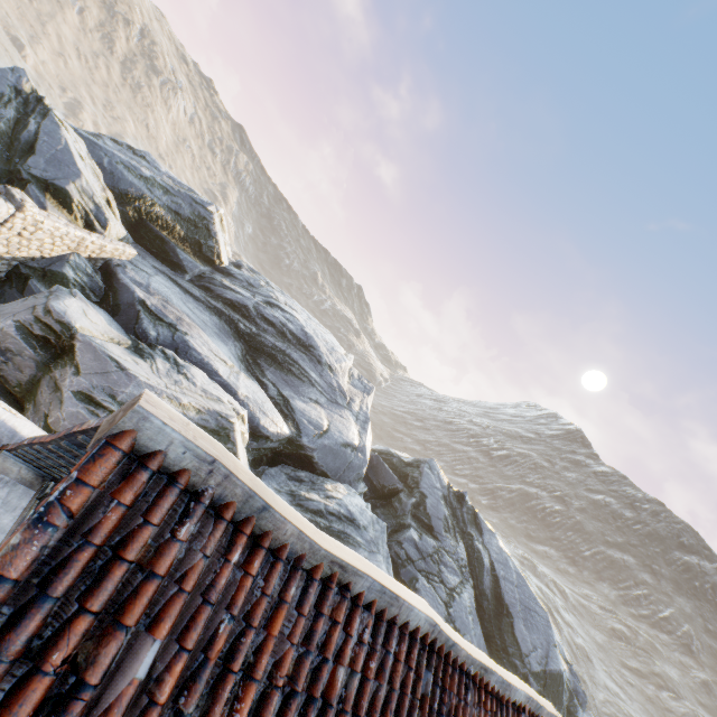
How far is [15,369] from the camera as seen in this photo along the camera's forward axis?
8430mm

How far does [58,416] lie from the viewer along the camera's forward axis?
7332 millimetres

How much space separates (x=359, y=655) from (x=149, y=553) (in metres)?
1.92

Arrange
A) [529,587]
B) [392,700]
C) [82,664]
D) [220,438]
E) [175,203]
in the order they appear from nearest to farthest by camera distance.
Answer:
1. [82,664]
2. [392,700]
3. [220,438]
4. [175,203]
5. [529,587]

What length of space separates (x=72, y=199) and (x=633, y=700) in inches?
2595

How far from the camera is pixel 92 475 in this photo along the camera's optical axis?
172 centimetres

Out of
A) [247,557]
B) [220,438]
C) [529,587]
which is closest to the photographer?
[247,557]

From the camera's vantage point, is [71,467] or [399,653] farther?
[71,467]

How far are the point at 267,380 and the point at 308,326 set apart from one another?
649 centimetres

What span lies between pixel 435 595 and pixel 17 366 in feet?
56.2

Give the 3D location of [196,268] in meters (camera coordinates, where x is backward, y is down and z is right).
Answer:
(-18.38, -4.62, -8.30)

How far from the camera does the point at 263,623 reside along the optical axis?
91.0 inches

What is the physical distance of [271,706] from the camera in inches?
85.6

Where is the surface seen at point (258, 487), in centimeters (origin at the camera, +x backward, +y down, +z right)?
(-239, 86, -67)

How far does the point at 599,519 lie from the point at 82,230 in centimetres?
10007

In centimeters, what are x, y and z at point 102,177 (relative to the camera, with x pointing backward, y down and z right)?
(-1527, -771, -1091)

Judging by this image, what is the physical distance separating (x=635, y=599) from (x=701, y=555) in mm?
25333

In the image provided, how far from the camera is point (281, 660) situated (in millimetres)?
2309

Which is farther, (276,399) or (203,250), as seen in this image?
(203,250)

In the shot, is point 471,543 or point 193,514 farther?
point 471,543

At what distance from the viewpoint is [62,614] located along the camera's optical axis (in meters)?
1.58

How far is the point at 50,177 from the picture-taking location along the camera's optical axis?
38.7 ft

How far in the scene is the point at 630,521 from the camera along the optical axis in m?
79.8
